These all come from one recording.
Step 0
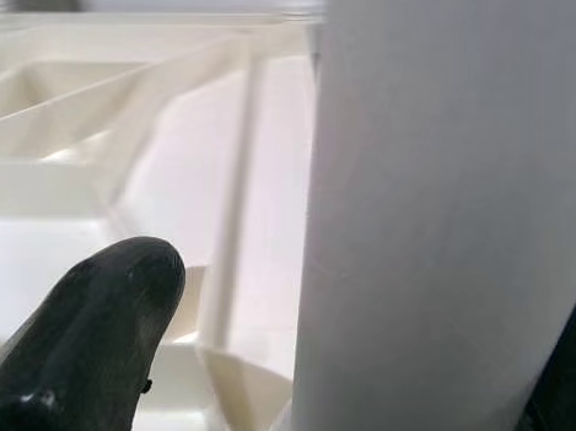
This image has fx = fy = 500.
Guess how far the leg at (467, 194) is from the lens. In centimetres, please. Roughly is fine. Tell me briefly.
About 5 cm.

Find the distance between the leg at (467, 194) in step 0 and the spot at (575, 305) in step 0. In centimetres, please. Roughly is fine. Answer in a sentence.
They're about 3 cm apart.

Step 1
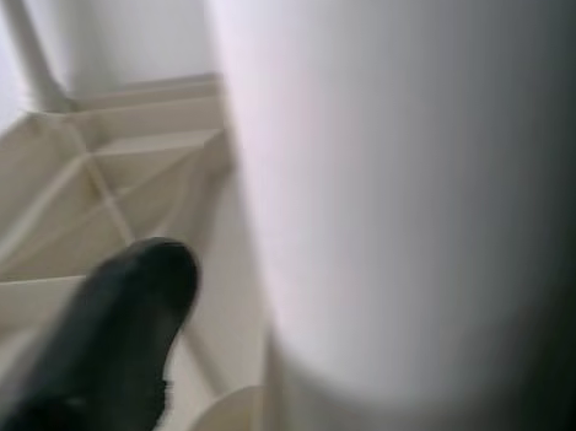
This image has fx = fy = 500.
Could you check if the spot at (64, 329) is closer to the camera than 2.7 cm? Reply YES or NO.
NO

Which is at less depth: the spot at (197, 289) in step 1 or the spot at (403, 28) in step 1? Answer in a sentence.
The spot at (403, 28) in step 1 is closer.

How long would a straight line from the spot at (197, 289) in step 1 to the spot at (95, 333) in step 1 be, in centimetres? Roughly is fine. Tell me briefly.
Straight line: 3 cm.

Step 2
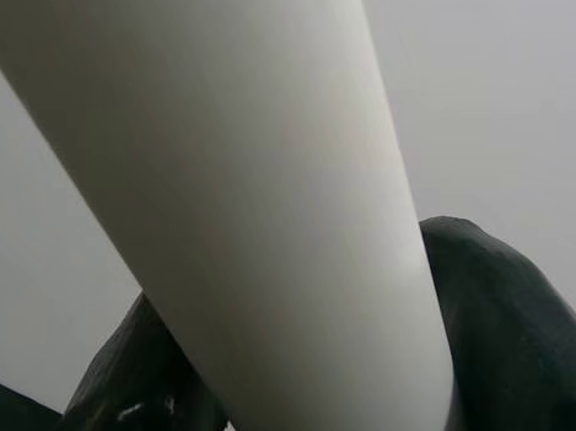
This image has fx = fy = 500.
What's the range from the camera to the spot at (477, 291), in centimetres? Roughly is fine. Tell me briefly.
About 7 cm from the camera.

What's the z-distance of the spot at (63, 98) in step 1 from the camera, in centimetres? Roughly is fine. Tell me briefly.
Somewhere near 52 cm.

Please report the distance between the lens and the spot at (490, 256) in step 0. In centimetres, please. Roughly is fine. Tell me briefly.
Roughly 5 cm.

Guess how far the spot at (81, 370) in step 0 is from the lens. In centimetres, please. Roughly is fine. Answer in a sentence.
I'd say 6 cm.

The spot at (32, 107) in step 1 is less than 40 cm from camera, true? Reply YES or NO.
NO

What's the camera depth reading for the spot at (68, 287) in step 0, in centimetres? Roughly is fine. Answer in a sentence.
Its depth is about 7 cm.

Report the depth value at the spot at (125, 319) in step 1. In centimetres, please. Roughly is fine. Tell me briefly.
7 cm.

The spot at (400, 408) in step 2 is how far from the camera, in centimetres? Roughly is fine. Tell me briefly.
6 cm, roughly.

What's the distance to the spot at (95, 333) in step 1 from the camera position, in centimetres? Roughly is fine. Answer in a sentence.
I'd say 6 cm.

